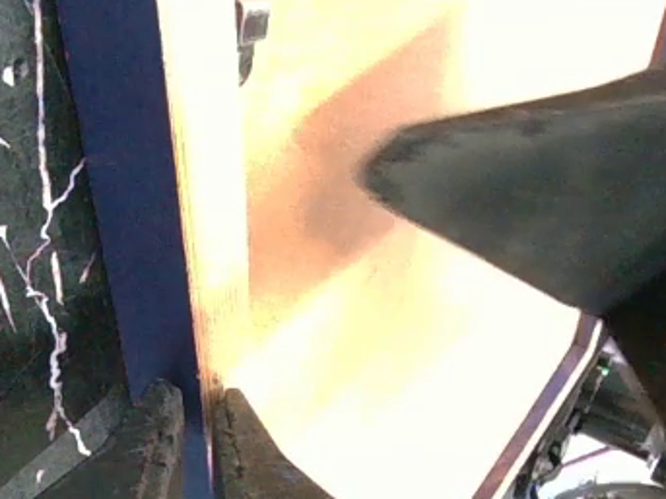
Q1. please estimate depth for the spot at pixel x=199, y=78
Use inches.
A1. Looks like 4 inches.

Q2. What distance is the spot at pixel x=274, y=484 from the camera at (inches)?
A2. Maybe 4 inches.

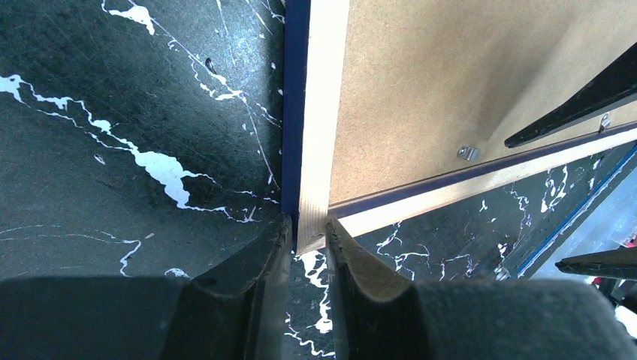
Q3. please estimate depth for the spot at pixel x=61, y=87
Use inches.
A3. Looks like 4 inches.

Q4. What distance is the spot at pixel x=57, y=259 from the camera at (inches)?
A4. Maybe 5 inches.

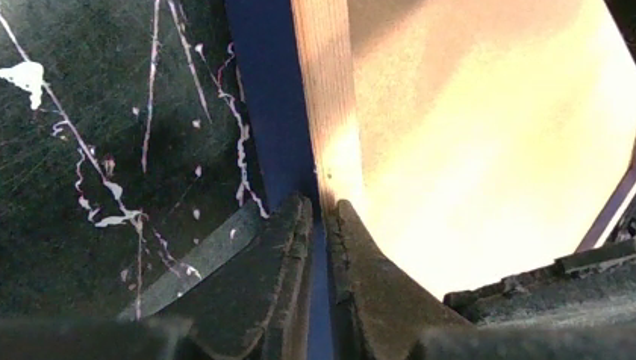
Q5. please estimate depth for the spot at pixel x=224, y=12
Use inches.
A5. Looks like 5 inches.

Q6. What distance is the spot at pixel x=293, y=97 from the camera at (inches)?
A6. Maybe 5 inches.

